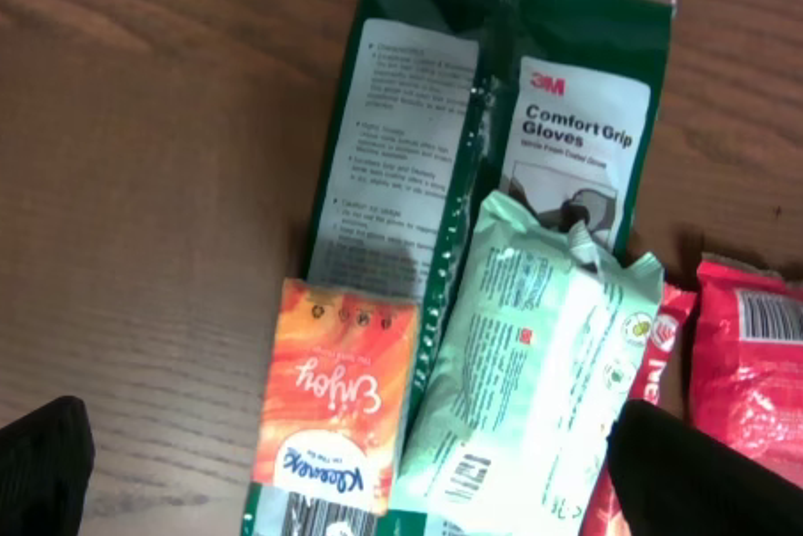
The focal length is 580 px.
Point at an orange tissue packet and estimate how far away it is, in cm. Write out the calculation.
Location: (332, 425)
Opposite edges: (320, 497), (354, 294)
Size in pixels = √((354 - 320)² + (497 - 294)²) = 206 px
Physical size ≈ 7.3 cm
Depth = focal length · physical size / size in pixels = 580 · 7.3 / 206 = 20.6 cm
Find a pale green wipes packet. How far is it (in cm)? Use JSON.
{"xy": [552, 315], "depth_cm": 21.4}
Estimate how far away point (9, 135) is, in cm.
24.4
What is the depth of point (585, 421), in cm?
21.7
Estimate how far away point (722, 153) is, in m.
0.26
